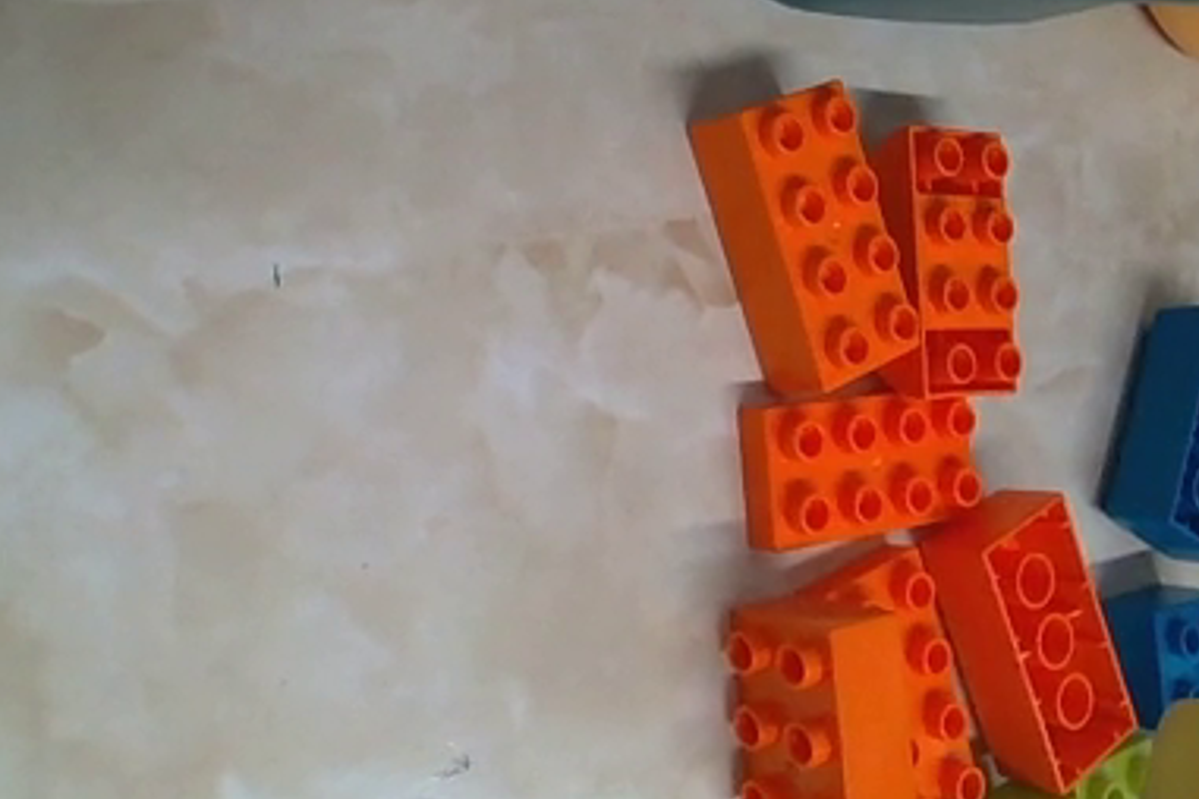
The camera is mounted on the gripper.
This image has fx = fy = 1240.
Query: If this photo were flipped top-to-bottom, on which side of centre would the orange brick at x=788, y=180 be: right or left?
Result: right
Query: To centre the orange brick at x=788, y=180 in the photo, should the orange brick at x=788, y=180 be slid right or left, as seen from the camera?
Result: left
